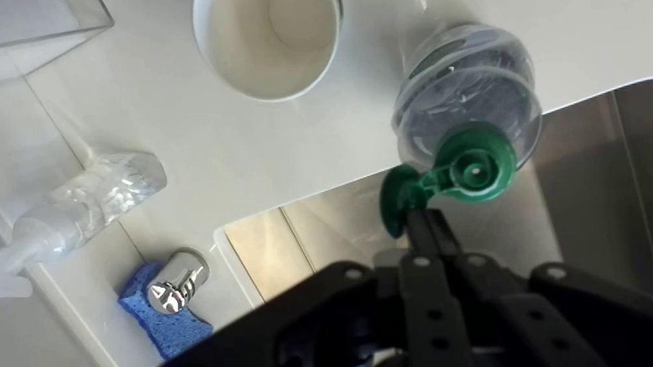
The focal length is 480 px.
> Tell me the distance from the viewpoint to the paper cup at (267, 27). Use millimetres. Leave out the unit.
383
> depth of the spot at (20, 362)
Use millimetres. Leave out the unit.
381
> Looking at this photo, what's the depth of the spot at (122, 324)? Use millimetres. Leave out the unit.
465
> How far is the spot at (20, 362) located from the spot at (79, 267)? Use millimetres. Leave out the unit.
90
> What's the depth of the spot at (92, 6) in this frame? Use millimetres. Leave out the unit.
411
